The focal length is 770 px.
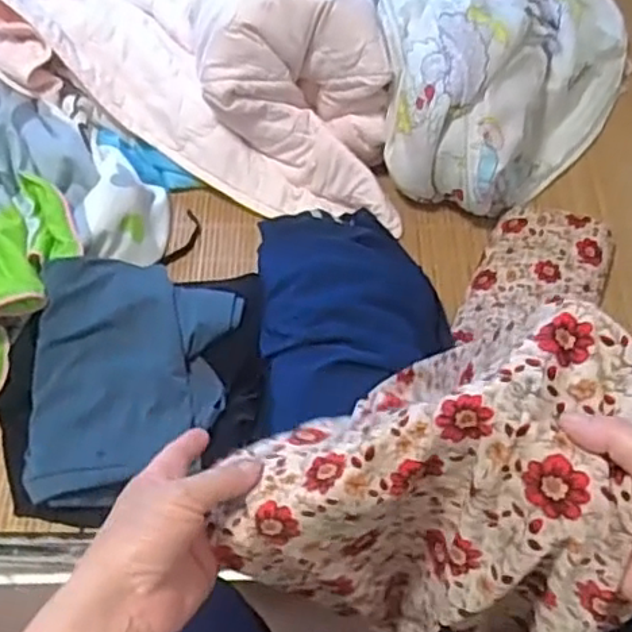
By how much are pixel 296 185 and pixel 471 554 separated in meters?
0.59

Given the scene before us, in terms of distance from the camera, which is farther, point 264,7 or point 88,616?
point 264,7

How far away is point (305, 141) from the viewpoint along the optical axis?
2.940 feet

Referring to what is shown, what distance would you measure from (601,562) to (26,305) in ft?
2.01

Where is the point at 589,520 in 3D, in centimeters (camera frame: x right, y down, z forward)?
(12.9, 9.6, 35.7)

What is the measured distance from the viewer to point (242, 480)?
1.468 feet

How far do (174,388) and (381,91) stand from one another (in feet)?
1.36

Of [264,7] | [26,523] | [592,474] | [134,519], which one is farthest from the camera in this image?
[264,7]

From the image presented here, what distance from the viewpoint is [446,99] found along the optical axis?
814 mm

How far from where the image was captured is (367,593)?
500 millimetres

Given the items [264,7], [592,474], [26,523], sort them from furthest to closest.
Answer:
[264,7] > [26,523] > [592,474]

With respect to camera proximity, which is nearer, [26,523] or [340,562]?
[340,562]

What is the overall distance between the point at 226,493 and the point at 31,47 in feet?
2.19

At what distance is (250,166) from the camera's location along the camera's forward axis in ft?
3.00

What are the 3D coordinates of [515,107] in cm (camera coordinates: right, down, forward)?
(22.0, -23.0, 84.9)

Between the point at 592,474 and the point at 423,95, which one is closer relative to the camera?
the point at 592,474

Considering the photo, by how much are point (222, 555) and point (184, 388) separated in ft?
1.07

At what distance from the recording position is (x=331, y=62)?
84.8 centimetres

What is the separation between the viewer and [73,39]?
0.92 meters

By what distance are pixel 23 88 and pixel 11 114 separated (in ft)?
0.16

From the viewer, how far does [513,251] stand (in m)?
0.85

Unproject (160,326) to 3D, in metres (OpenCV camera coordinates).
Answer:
(-0.159, 0.011, 0.784)

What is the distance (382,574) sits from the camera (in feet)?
1.66
